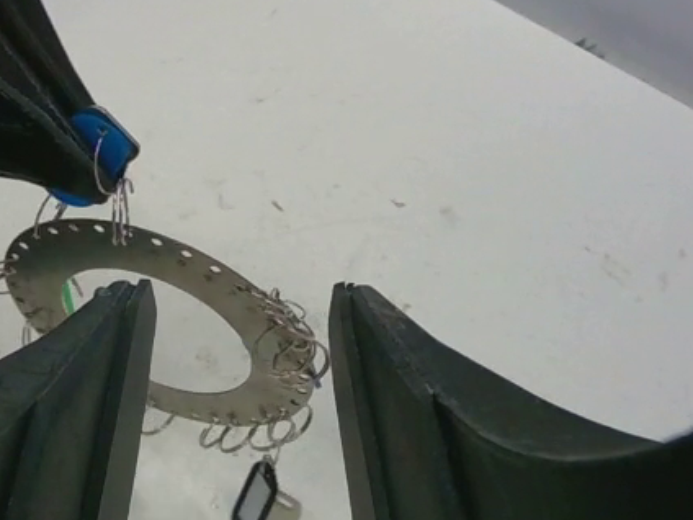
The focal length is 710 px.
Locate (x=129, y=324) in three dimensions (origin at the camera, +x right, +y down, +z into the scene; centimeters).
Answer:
(-4.0, 1.2, 12.7)

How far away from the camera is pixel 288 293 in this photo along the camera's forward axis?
49.4 cm

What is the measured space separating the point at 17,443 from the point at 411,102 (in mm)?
590

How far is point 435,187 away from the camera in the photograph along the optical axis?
1.864 ft

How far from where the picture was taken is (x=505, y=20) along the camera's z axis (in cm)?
71.7

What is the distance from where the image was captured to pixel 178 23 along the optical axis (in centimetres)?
67.5

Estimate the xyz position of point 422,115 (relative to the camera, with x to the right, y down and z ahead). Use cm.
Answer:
(6.4, -12.5, 62.0)

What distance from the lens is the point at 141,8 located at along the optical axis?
686 millimetres

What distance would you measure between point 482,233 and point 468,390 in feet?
1.515

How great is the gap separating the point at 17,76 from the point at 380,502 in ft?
0.505

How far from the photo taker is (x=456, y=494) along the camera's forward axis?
0.070 m

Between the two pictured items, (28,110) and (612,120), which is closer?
(28,110)

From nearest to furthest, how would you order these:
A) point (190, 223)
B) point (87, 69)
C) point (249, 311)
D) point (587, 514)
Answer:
point (587, 514) < point (249, 311) < point (190, 223) < point (87, 69)

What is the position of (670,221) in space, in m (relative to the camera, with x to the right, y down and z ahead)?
(0.242, -0.030, 0.569)

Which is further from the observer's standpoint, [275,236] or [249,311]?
[275,236]

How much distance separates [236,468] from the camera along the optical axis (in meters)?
0.416

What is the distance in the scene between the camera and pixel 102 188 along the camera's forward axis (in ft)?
0.726

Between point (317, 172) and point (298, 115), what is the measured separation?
71 millimetres

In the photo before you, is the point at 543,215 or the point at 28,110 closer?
the point at 28,110

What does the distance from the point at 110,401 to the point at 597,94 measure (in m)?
0.627

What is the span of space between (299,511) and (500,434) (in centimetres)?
35.7

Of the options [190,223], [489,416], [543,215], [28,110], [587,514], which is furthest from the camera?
[543,215]

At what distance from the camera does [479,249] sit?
0.535 meters
